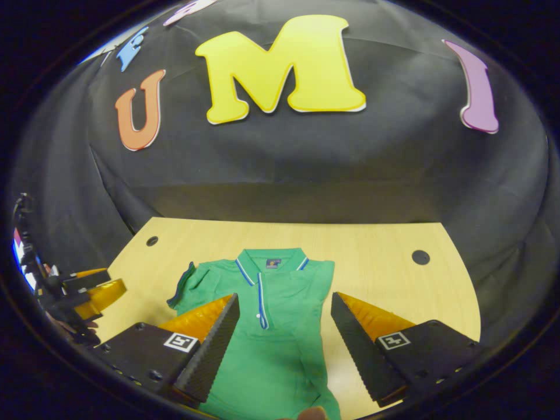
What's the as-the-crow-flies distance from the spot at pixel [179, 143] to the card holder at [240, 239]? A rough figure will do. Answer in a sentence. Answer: This photo doesn't show any card holder.
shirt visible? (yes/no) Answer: yes
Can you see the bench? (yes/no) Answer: yes
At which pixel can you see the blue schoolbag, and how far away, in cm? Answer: I don't see the blue schoolbag anywhere in the frame.
